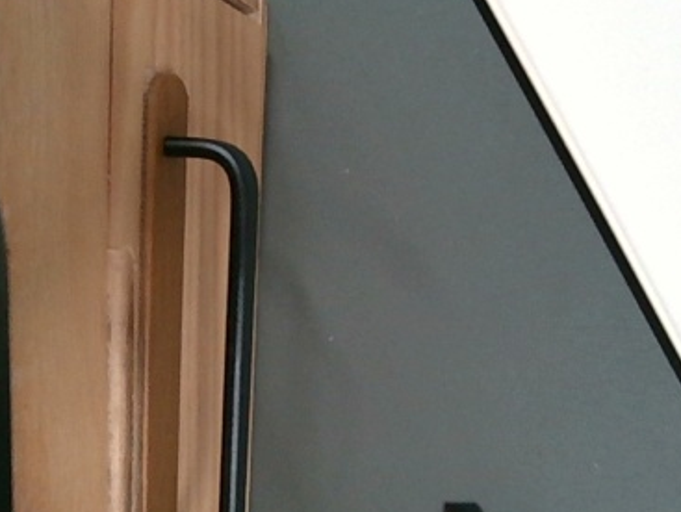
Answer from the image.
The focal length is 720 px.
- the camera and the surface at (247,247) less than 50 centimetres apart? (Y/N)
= Y.
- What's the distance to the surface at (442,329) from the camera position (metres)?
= 0.371
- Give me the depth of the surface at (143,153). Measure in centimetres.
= 23.3
